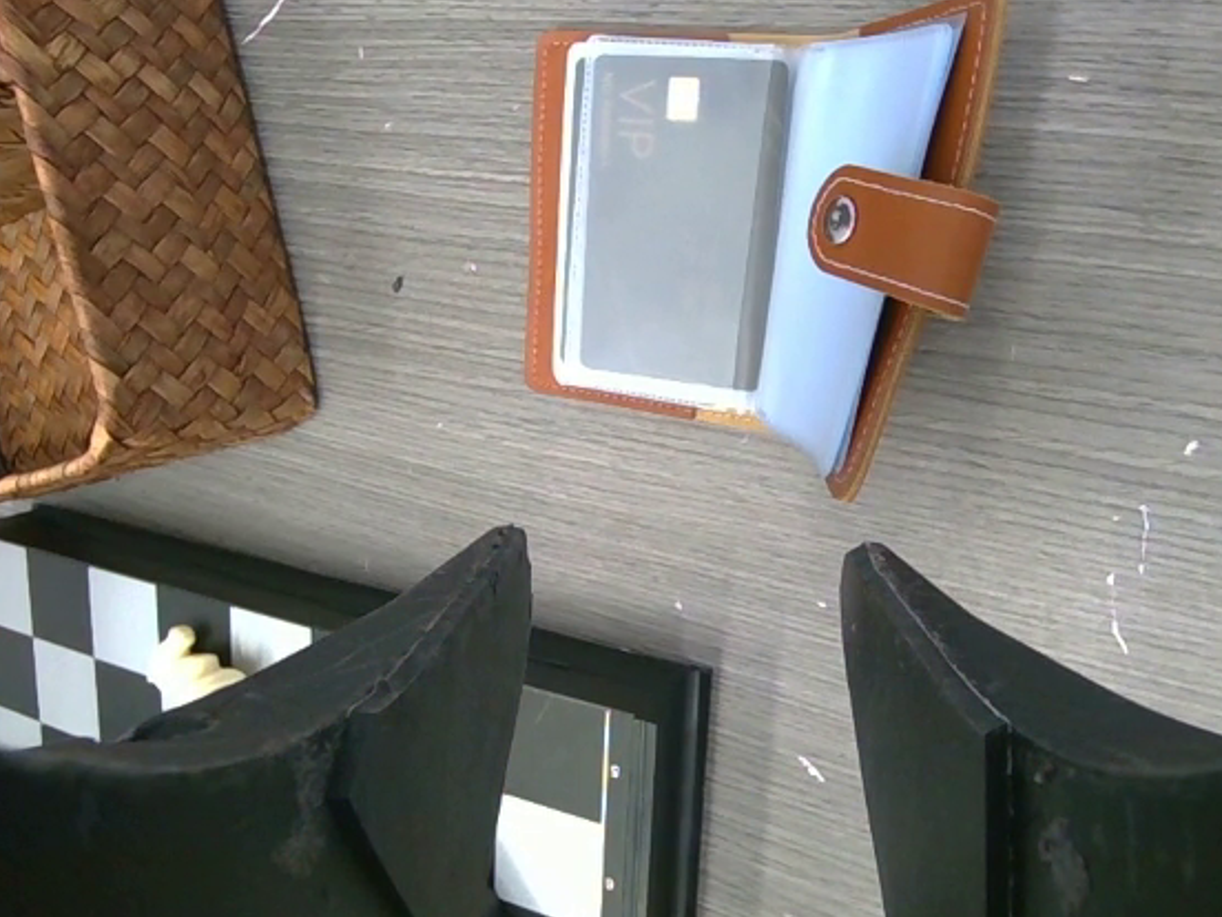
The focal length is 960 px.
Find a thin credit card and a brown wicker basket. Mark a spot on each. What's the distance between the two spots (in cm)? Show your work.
Thin credit card: at (680, 120), depth ~ 25.2 cm
Brown wicker basket: at (36, 337), depth ~ 38.8 cm
Gap across the image ~ 27.0 cm
Depth gap = 38.8 - 25.2 = 13.6 cm
Distance = sqrt(gap across the image**2 + depth gap**2) = sqrt(27.0**2 + 13.6**2) = 30.2 cm
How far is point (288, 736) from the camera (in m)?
0.071
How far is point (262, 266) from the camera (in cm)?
31.3
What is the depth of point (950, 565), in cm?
25.6
